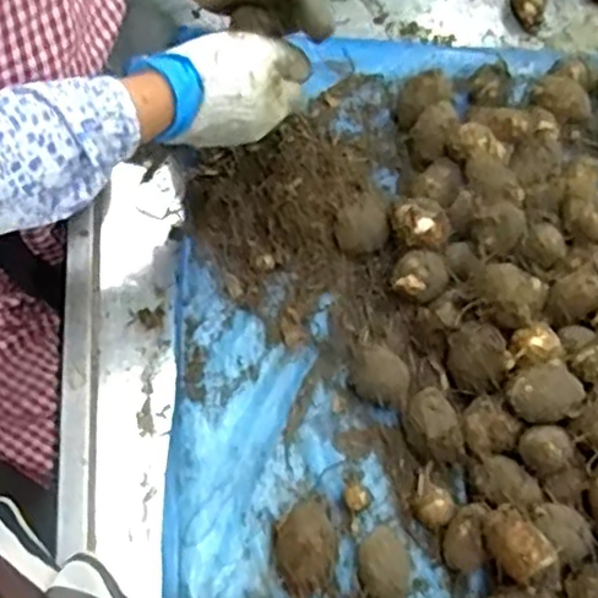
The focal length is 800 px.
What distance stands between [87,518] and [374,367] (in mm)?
227

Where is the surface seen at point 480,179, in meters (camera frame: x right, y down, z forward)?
(0.141, -0.092, 0.643)

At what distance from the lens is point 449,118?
682 millimetres

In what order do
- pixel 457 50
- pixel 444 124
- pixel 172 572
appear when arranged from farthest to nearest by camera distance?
pixel 457 50 > pixel 444 124 > pixel 172 572

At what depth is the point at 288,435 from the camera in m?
0.572

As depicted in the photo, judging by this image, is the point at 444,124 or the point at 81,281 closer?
the point at 81,281

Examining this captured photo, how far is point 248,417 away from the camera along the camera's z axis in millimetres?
572

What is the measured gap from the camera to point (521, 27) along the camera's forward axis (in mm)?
824

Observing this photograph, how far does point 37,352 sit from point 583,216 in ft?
1.440

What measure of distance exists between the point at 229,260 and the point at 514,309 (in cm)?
21.7

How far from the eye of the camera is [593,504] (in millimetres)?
531

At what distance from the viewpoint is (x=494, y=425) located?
0.566 m

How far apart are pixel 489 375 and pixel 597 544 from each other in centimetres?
13.0

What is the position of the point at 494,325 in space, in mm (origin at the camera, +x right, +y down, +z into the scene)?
(138, 20, 582)

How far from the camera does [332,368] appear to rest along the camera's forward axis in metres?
0.605

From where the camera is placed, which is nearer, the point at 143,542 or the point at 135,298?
the point at 143,542

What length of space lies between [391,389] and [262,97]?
222 mm

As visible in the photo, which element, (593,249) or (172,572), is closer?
(172,572)

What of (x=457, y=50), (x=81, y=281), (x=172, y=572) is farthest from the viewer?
(x=457, y=50)

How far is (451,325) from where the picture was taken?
0.603 metres

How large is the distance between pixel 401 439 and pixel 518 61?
41.4cm

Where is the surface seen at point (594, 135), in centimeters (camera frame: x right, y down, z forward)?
(26.0, -14.3, 73.9)

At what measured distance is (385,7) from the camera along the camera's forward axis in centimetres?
81.0
